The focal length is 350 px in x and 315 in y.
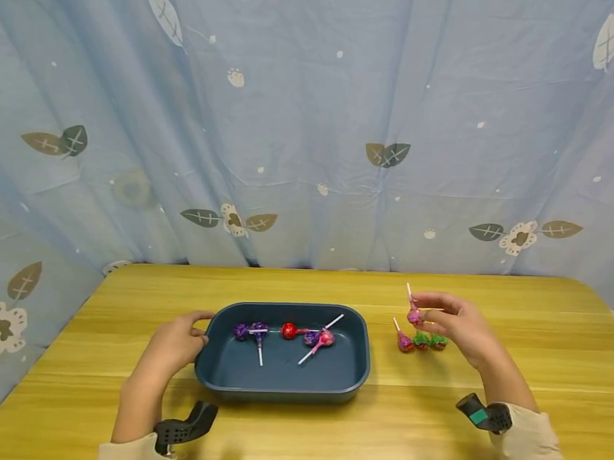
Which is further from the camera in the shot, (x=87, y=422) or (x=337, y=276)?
(x=337, y=276)

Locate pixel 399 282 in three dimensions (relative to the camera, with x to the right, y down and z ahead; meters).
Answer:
(0.193, 0.122, 0.710)

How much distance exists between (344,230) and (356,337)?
0.221m

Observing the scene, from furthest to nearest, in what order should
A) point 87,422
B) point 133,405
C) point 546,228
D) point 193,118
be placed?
1. point 546,228
2. point 193,118
3. point 87,422
4. point 133,405

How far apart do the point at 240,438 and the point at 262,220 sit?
1.260ft

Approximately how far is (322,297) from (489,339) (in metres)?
0.337

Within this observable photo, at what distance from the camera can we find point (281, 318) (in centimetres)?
59.2

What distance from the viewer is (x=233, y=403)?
0.496m

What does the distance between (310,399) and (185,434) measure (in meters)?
0.182

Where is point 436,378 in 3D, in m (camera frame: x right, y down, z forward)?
(0.204, 0.259, 0.524)

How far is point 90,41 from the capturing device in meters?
0.500

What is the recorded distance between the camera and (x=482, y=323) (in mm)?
415

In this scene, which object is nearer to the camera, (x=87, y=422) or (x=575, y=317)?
(x=87, y=422)

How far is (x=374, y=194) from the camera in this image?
60.5 centimetres

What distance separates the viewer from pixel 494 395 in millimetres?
379

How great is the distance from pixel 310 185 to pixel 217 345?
33.6 centimetres

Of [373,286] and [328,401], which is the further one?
[373,286]

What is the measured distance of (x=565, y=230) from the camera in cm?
64.2

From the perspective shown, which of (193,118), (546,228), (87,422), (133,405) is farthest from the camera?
(546,228)

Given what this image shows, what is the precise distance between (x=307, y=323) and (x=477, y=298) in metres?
0.336

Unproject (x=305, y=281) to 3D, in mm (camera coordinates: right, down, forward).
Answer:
(-2, 119, 713)

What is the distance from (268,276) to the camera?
2.367ft

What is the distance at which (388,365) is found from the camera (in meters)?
0.543
